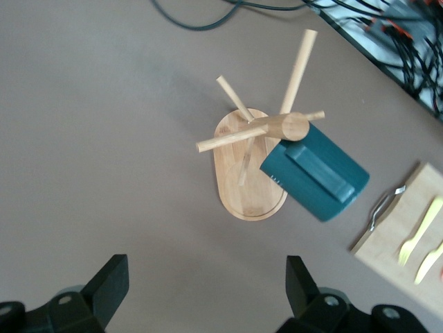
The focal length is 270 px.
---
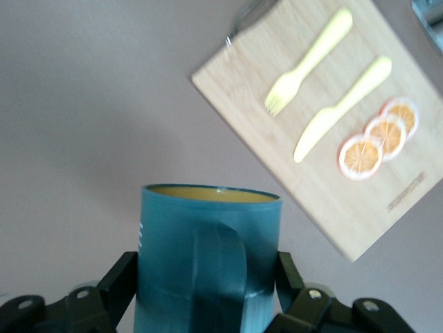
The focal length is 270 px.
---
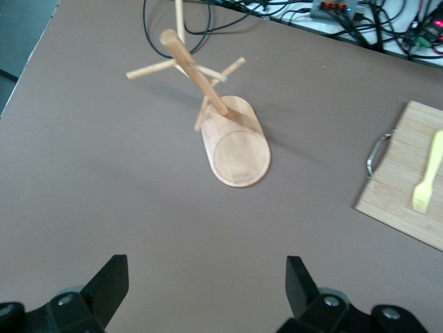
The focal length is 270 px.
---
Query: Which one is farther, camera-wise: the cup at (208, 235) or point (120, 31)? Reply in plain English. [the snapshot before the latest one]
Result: Point (120, 31) is deeper.
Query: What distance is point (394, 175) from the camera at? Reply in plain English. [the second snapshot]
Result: Roughly 36.4 centimetres from the viewpoint.
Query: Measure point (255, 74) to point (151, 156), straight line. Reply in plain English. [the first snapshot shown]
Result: About 24.7 centimetres apart.
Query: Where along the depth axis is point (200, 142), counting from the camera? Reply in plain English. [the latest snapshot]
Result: It's 64.1 centimetres away.
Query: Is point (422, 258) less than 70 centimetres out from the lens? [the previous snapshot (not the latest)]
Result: yes
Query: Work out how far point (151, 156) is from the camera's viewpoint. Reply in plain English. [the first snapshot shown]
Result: Somewhere near 50.7 centimetres.
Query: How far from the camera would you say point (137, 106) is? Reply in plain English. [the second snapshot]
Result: Depth: 33.0 centimetres.
